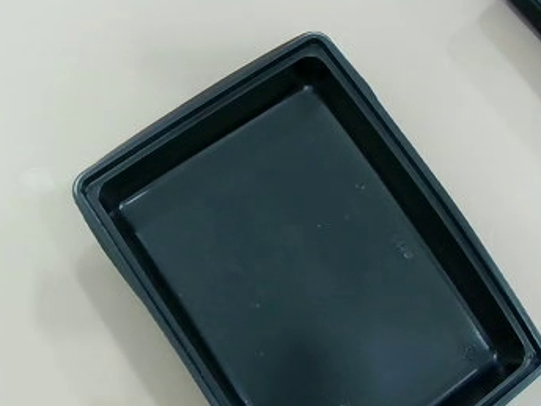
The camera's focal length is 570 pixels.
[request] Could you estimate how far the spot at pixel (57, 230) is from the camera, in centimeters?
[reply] around 26.2 centimeters
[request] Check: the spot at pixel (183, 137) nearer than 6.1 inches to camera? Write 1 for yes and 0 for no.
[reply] 0
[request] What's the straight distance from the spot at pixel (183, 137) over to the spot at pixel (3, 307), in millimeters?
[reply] around 120 millimeters
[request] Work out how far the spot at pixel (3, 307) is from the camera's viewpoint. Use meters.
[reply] around 0.251 meters
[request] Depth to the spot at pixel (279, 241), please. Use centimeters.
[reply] around 26.3 centimeters
